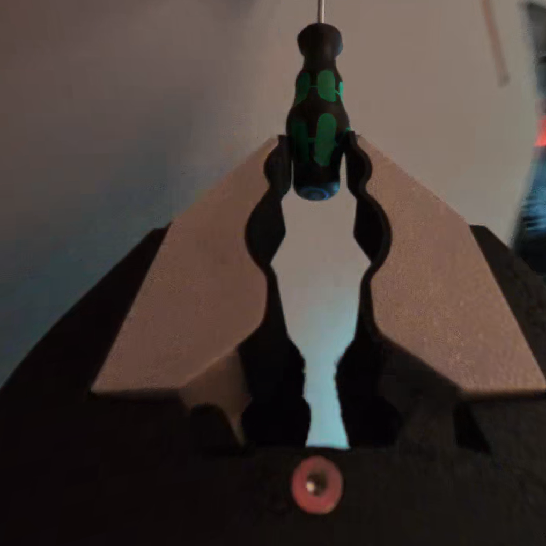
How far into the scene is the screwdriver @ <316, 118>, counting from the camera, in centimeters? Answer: About 12.8 centimeters from the camera.
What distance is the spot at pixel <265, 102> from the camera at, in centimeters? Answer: About 18.9 centimeters.
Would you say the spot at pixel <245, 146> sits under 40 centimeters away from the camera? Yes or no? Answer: Yes.
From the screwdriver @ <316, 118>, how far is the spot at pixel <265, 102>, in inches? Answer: Best guess: 2.7 inches.
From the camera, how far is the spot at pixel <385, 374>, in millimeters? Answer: Depth: 74 millimeters.
